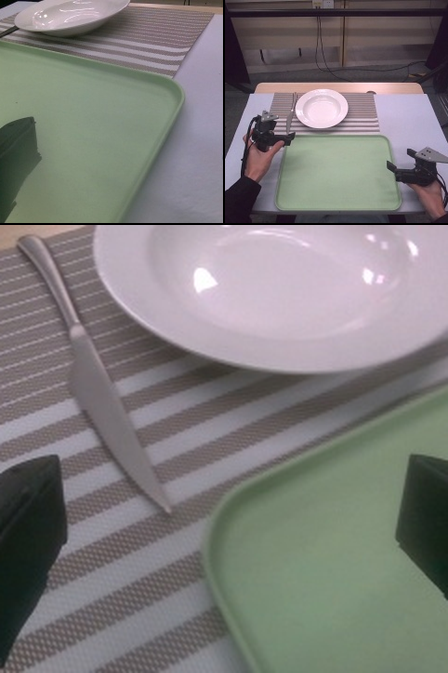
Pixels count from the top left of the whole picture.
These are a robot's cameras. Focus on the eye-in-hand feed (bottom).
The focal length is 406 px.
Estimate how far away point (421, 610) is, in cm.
15.2
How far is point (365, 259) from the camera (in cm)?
25.2
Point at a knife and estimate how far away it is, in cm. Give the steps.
Position in the image: (103, 393)
Endpoints: (69, 389), (106, 370)
Size in the image = sqrt((106 - 69)^2 + (389 - 370)^2) = 42 px
Physical size: about 2.2 cm
Distance from the camera = focal length * physical size / size in the image = 406 * 2.2 / 42 = 21.3 cm
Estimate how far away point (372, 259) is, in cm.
24.9
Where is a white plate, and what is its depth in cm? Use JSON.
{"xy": [280, 289], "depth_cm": 24.7}
